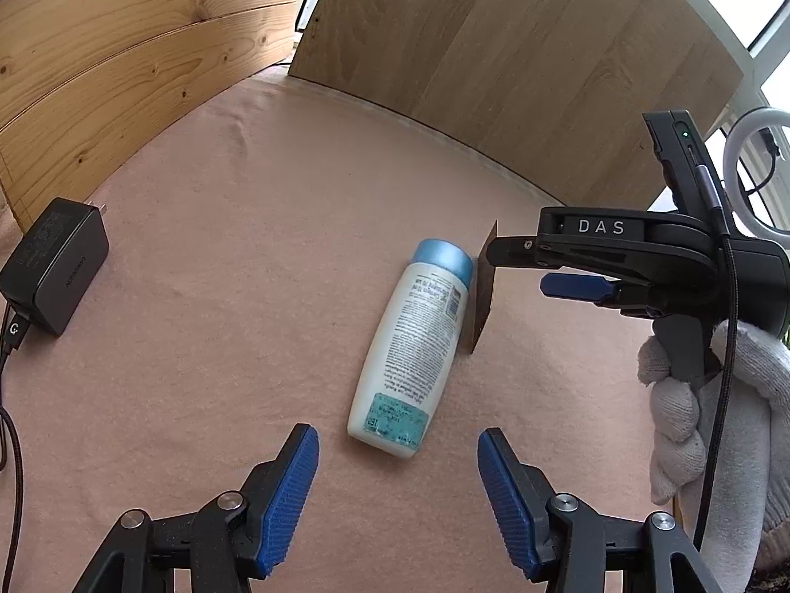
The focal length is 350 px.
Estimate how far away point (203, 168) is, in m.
0.214
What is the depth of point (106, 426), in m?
0.120
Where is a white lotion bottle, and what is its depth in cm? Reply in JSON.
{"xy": [411, 354], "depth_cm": 18.0}
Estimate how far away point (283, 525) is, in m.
0.077
